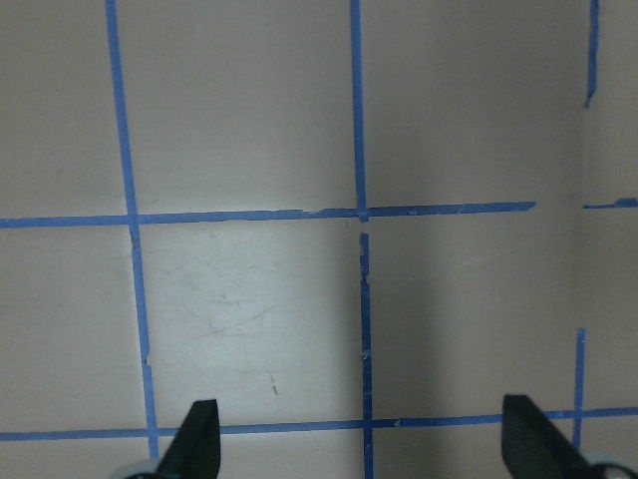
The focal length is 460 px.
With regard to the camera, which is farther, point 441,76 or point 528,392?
point 528,392

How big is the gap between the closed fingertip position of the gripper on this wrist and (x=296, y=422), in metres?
0.389

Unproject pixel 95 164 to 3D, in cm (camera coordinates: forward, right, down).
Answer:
(47.1, -23.1, -7.9)

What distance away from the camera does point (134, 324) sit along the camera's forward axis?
49.7cm

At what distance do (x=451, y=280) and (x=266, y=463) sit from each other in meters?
0.292

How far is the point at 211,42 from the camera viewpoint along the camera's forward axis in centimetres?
45.8

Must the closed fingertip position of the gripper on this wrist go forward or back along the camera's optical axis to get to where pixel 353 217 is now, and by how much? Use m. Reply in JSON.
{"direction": "forward", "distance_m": 0.328}

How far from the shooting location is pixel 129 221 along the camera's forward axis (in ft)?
1.578

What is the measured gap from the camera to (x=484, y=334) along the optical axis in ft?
1.677

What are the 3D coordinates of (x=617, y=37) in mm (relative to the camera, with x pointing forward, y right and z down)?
(471, 303, -209)

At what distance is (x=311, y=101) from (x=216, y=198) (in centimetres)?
13.9

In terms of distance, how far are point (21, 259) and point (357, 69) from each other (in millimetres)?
400

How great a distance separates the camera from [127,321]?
1.628 ft

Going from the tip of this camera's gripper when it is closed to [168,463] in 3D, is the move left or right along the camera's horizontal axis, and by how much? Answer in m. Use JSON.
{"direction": "left", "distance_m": 0.049}

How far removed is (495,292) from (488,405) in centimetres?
13.1

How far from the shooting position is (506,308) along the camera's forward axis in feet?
1.665

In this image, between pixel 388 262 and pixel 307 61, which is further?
pixel 388 262

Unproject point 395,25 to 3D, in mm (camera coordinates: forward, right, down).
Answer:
(462, 73, -216)

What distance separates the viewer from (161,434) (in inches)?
20.31

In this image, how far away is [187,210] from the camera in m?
0.481

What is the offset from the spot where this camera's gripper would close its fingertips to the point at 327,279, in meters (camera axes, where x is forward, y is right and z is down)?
(0.337, -0.006, -0.016)

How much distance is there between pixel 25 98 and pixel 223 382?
1.169 ft

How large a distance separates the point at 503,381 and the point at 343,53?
15.57 inches

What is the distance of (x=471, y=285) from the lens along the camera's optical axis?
1.649 feet

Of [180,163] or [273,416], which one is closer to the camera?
[180,163]
